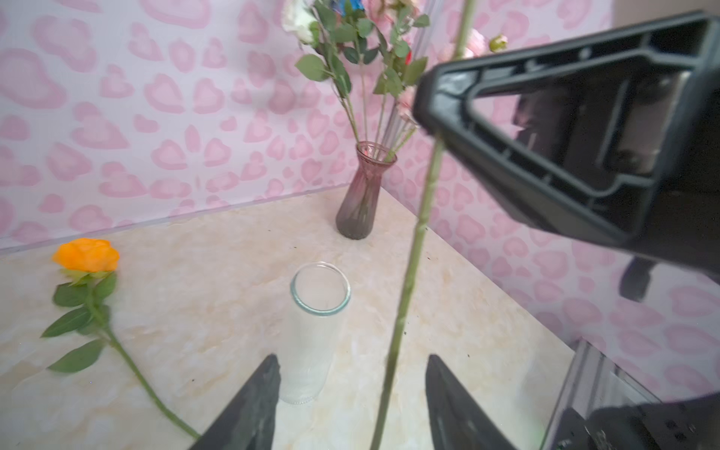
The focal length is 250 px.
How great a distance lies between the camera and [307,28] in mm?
375

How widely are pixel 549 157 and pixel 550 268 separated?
0.690 meters

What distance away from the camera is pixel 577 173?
9.0 cm

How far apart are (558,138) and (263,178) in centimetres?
66.2

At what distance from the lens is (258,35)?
49.3cm

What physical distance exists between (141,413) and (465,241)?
79.2 centimetres

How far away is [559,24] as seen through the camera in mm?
525

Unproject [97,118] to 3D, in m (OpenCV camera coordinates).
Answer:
(-0.418, -0.164, 0.416)

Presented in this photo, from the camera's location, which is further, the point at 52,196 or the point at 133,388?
the point at 52,196

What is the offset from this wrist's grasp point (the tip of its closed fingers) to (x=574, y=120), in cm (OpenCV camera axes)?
(8.6, -8.8, 0.2)

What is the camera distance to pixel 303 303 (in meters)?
0.258

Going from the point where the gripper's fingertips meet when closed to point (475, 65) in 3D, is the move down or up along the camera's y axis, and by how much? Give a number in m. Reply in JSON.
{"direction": "up", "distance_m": 0.097}

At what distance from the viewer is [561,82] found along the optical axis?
86 mm

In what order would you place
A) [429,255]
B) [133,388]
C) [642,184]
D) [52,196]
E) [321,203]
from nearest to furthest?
[642,184] → [133,388] → [52,196] → [429,255] → [321,203]

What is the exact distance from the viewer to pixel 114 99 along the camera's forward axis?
416 millimetres

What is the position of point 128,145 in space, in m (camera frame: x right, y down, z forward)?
(-0.406, -0.136, 0.461)

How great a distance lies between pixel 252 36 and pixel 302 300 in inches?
19.39

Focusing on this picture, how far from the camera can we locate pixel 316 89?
63.1cm

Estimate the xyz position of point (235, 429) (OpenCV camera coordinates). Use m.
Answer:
(-0.028, 0.047, 0.062)

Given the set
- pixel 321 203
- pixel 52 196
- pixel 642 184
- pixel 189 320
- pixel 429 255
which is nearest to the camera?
pixel 642 184

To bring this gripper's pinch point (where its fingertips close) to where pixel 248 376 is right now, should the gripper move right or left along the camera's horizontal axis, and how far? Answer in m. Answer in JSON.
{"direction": "left", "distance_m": 0.149}

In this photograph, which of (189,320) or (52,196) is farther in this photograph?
(52,196)

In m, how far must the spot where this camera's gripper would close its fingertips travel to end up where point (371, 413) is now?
0.354

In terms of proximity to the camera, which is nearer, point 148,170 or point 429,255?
point 148,170

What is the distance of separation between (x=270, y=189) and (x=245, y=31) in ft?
1.126

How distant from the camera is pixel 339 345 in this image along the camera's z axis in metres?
0.441
